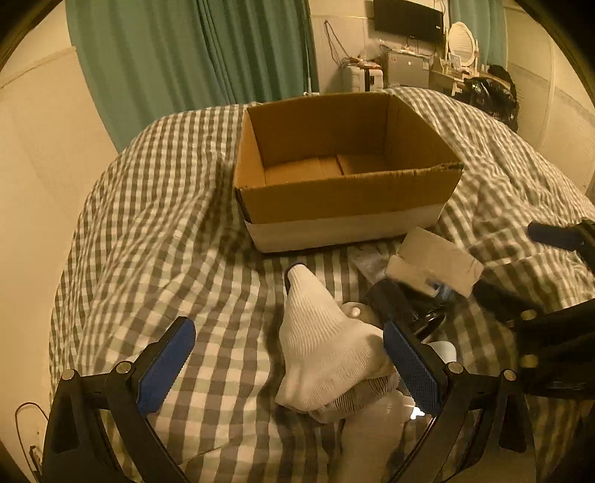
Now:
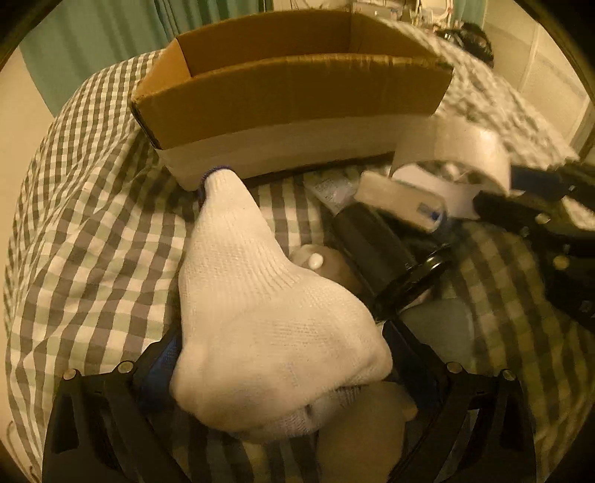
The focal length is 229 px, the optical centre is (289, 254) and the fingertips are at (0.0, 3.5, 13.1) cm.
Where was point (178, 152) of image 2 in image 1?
[262, 227]
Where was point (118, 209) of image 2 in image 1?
[211, 261]
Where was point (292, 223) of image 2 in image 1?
[338, 284]
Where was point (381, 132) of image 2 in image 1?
[404, 220]
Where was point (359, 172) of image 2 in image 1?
[388, 249]
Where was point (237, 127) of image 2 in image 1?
[308, 218]
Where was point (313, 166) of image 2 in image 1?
[354, 242]
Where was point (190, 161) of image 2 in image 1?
[269, 234]
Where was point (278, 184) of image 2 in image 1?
[329, 254]
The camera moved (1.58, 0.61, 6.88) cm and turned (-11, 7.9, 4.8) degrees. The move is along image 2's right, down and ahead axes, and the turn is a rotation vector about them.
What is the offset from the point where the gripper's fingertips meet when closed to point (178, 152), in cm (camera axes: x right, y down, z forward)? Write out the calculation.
Match in image 1: (262, 227)
Lens distortion: too large to triangulate
Depth by eye ≈ 12.3 cm
Right of the camera ≈ -7.0 cm
Down from the camera ≈ -6.5 cm
From the fingertips = (right, down, depth) − fingertips = (-7.0, -6.5, 12.3) − (0.0, 3.5, 13.1) = (-7.0, -10.0, -0.8) cm
If I closed now, would that point be between the fingertips? no
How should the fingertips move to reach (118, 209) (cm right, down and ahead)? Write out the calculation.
Match in image 1: (211, 261)
Lens distortion: too large to triangulate
Depth by eye ≈ 12.3 cm
Right of the camera ≈ -11.8 cm
Down from the camera ≈ -3.1 cm
From the fingertips = (right, down, depth) − fingertips = (-11.8, -3.1, 12.3) − (0.0, 3.5, 13.1) = (-11.8, -6.6, -0.8) cm
If I closed now, would that point be between the fingertips? no
